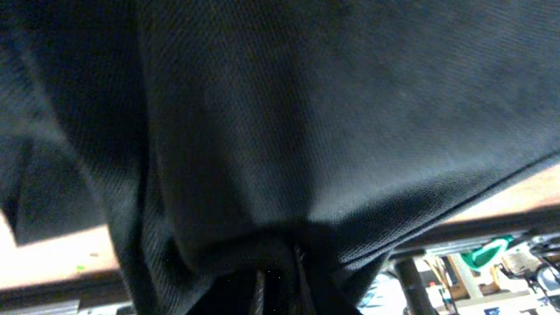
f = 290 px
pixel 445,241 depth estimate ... 32.1 centimeters
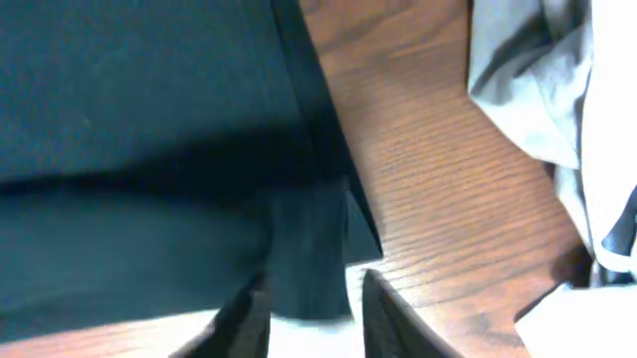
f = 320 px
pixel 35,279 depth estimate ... 22.0 centimeters
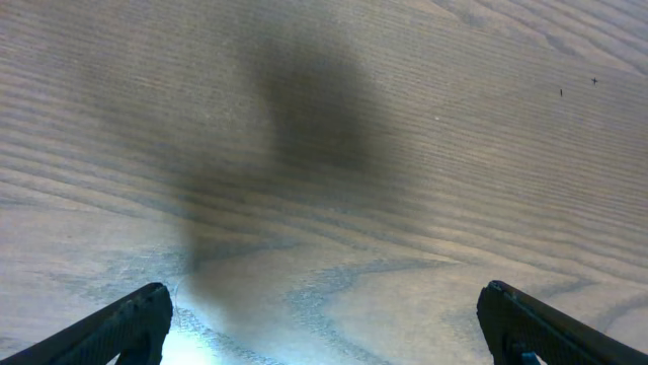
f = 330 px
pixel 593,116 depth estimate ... 26.4 centimeters
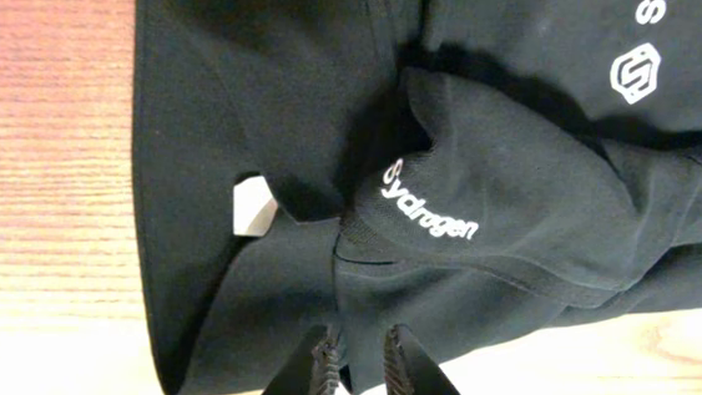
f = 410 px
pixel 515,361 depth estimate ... 23.4 centimeters
